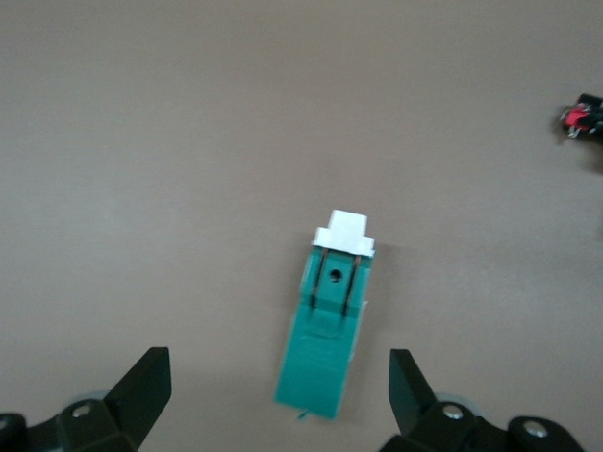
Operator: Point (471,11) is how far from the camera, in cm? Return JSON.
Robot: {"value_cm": 33.8}
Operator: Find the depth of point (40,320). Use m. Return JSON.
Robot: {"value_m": 0.308}
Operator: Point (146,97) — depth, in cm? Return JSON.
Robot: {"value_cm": 35.2}
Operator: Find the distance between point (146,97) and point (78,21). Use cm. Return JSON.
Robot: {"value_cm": 12.7}
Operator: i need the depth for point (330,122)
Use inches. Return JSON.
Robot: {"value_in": 12.8}
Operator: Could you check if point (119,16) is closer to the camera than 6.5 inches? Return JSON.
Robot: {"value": false}
